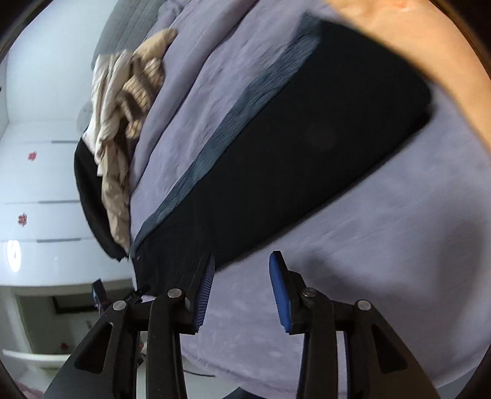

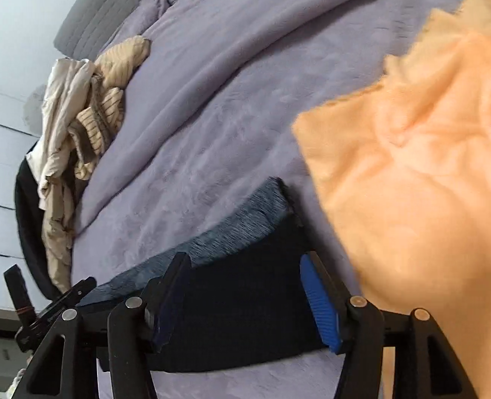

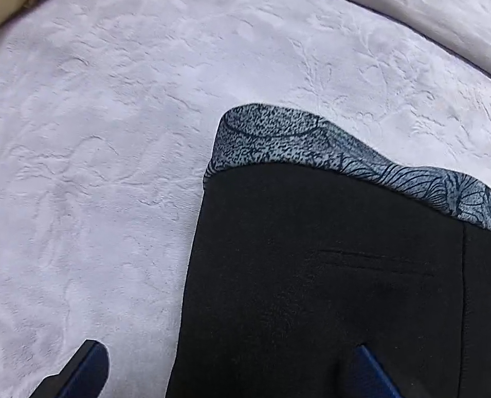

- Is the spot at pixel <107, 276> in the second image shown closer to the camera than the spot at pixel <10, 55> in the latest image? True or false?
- false
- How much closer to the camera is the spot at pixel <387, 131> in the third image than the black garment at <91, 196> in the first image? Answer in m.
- 0.297m
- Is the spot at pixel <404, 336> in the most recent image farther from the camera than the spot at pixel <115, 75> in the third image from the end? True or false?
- false
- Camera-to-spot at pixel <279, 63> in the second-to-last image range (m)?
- 0.238m
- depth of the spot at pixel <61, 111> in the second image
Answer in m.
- 0.431m
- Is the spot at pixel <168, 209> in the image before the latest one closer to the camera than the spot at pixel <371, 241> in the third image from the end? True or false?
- false
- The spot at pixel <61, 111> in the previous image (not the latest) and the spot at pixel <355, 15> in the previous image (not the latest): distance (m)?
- 0.656m
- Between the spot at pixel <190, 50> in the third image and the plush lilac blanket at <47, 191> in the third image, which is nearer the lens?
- the plush lilac blanket at <47, 191> in the third image
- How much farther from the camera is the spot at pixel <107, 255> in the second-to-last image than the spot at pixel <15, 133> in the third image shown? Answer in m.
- 0.185m
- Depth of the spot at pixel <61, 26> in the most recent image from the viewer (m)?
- 0.256m
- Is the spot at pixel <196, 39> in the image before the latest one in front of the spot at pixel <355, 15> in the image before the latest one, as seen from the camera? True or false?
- false
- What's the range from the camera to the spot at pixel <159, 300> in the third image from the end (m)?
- 0.071m
